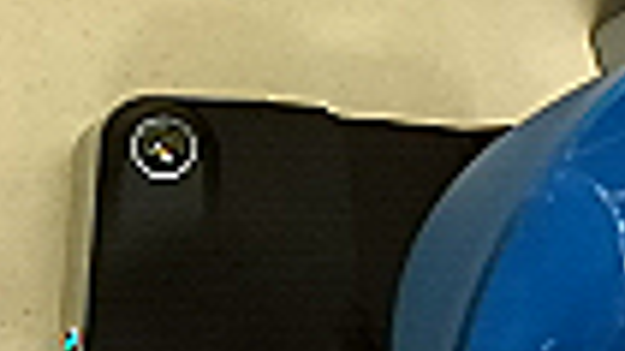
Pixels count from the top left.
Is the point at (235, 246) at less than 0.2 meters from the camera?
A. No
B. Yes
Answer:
A
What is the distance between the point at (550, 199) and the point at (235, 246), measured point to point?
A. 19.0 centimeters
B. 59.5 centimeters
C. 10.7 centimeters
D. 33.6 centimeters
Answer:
D
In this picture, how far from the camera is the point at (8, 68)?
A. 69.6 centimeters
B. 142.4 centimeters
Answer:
A
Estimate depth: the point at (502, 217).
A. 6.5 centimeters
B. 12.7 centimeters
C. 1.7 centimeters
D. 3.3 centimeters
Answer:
B
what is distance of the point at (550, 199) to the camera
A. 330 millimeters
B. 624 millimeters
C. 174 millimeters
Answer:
C
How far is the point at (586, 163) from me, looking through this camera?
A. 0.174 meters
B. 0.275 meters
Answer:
A
